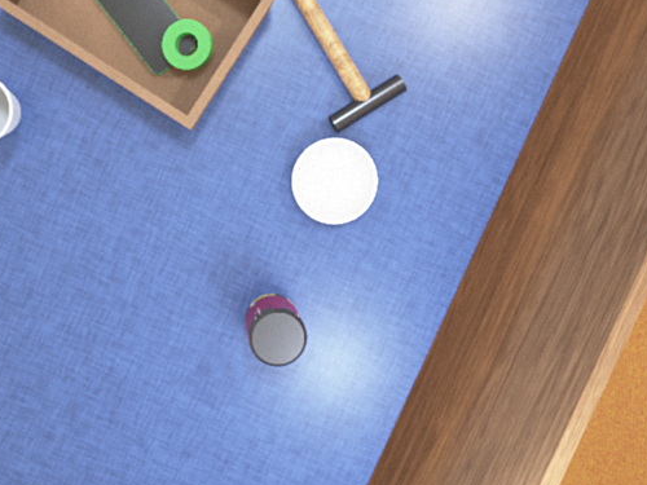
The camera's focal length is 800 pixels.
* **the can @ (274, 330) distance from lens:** 101 centimetres
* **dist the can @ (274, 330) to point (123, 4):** 47 centimetres
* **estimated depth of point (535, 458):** 96 centimetres
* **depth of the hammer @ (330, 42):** 106 centimetres
